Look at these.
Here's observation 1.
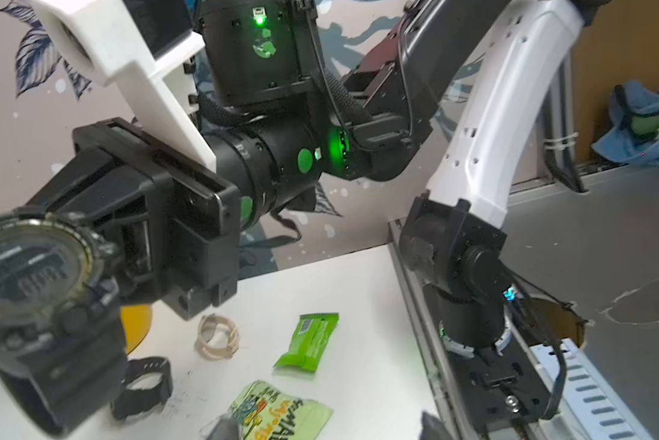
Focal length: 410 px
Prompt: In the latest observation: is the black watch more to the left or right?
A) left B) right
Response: A

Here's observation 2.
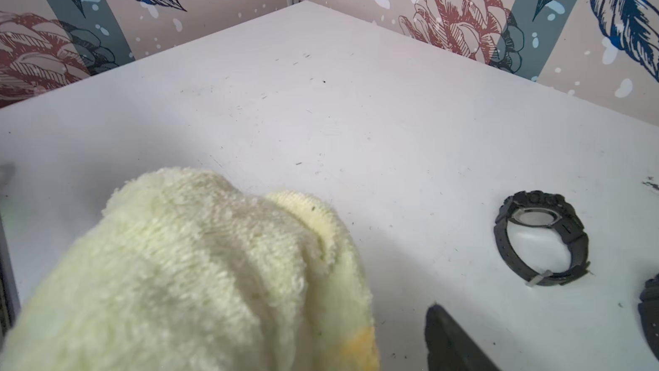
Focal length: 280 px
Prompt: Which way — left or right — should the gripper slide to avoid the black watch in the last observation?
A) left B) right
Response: A

